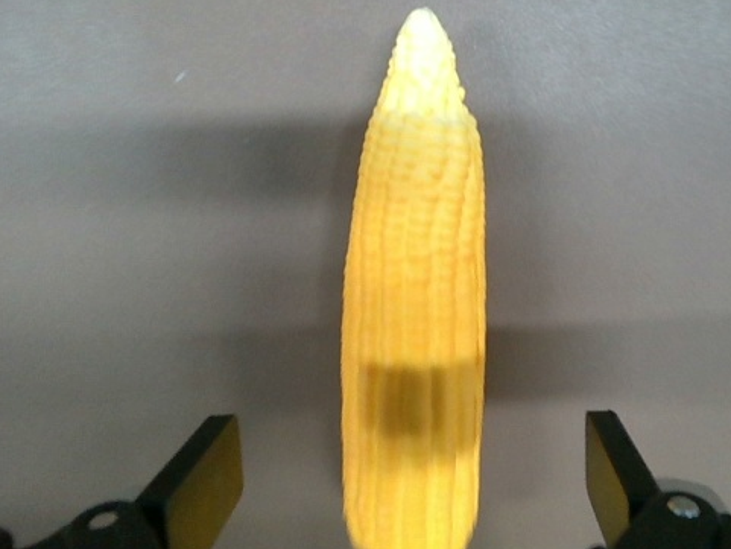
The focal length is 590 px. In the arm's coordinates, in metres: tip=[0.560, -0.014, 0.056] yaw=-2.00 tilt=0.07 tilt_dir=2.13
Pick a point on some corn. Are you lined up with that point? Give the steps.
Corn: at (414, 317)
Going straight down, the gripper lands at: (418, 402)
Gap right in the picture ≈ -0.001 m
Gap up in the picture ≈ 0.026 m
Picture right, in the arm's axes = (cos(yaw), sin(yaw)) = (cos(-2.00), sin(-2.00)) = (-0.416, -0.909)
Picture up, in the arm's axes = (-sin(yaw), cos(yaw)) = (0.909, -0.416)
Move = gap right × picture right + gap up × picture up = -0.001 × (-0.416, -0.909) + 0.026 × (0.909, -0.416) = (0.024, -0.010) m
New position = tip + move = (0.560, -0.014) + (0.024, -0.010) = (0.584, -0.024) m
Length of the move = √(0.024² + (-0.010)²) = 0.026 m
Lined up (within 0.02 m)? 0.026 ≥ 0.02, so no
